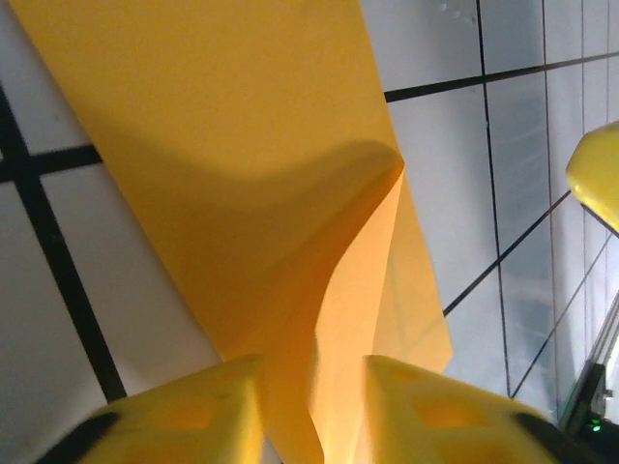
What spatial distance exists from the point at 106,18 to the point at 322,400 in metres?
0.112

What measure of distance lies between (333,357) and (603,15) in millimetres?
425

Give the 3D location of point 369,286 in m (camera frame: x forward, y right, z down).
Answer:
(0.138, 0.022, 0.019)

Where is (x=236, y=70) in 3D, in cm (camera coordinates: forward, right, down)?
(9.6, -1.8, -4.1)

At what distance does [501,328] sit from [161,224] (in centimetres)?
21.6

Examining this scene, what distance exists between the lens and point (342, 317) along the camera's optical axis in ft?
0.423

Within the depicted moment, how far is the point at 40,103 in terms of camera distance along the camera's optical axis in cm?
6.9

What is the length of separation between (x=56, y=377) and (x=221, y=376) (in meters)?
0.031

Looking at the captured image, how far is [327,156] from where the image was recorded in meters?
0.120

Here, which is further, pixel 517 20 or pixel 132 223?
pixel 517 20

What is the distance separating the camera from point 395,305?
151 mm

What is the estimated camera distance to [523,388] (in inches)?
10.47

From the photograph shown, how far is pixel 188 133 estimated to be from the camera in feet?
0.291

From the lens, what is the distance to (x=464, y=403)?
7.0 centimetres

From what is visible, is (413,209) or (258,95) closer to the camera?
(258,95)

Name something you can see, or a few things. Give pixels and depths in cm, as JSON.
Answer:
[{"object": "paper", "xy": [243, 193], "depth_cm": 10.0}]

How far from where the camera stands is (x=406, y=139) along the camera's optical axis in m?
0.149

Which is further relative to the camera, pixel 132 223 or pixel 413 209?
pixel 413 209
